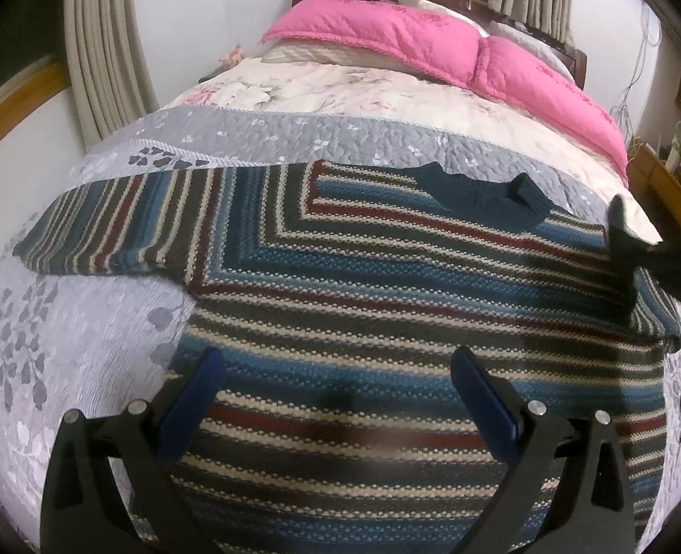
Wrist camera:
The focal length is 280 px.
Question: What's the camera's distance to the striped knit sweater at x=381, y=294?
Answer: Close to 8.3 in.

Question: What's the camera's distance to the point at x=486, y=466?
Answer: Close to 5.1 in.

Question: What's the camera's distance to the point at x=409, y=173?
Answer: Close to 11.9 in.

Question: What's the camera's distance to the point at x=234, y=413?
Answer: Close to 5.8 in.

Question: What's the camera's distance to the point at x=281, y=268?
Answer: Close to 8.7 in.

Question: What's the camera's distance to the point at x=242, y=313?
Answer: Close to 7.6 in.

